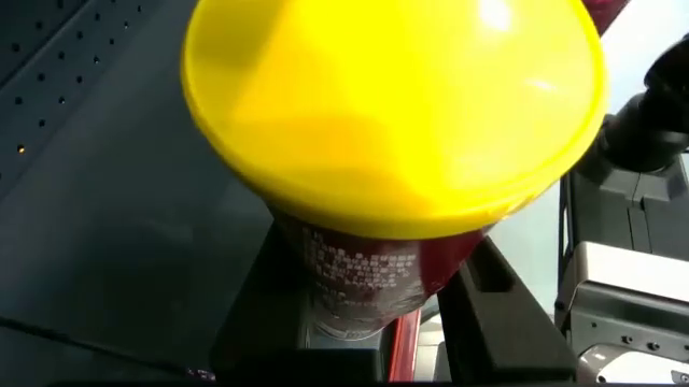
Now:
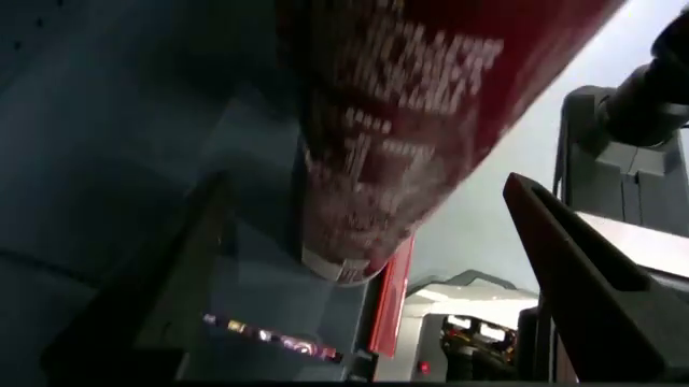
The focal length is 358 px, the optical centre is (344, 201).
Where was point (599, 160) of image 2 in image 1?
[602, 188]
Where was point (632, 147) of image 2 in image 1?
[634, 174]
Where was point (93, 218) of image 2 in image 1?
[115, 281]
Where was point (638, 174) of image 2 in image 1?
[644, 200]
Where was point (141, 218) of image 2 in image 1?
[161, 279]
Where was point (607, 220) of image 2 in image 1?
[616, 249]
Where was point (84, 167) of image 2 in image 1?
[106, 230]
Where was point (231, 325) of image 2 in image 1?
hidden
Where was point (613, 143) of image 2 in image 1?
[615, 170]
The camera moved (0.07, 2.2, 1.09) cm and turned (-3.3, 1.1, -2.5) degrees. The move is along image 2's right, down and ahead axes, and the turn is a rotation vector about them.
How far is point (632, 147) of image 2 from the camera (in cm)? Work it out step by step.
In image 1: (634, 174)
Lens distortion: small
With the camera's turn undone = (634, 174) rotated by (3.3, -1.1, 2.5) degrees = (626, 166)
Parallax in y = 166 − 147 = 19 px
Pixels from centre = 166 − 201 = -35 px
Depth = (focal length × move down − pixels from centre × move ahead) / parallax = (358 × 2.2 − (-35) × 1.09) / 19 = (787.6 − (-38.15)) / 19 = 825.75 / 19 = 43.5 cm
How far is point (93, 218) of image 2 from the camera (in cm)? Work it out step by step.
In image 1: (115, 281)
Lens distortion: small
With the camera's turn undone = (115, 281) rotated by (3.3, -1.1, 2.5) degrees = (105, 250)
Parallax in y = 250 − 218 = 32 px
Pixels from centre = 250 − 201 = 49 px
Depth = (focal length × move down − pixels from centre × move ahead) / parallax = (358 × 2.2 − 49 × 1.09) / 32 = (787.6 − 53.41) / 32 = 734.19 / 32 = 22.9 cm
